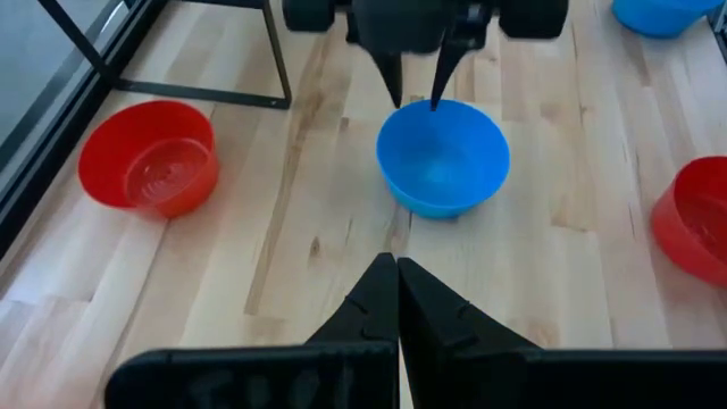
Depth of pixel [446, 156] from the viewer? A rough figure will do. ~15 inches.
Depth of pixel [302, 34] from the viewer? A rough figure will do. ~19 inches.
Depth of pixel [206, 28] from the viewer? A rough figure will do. ~19 inches.
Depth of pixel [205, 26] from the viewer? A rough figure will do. ~19 inches.
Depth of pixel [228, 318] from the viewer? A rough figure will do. ~12 inches.
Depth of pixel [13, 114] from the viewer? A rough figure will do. ~62 inches.
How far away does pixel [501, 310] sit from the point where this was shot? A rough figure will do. ~12 inches.
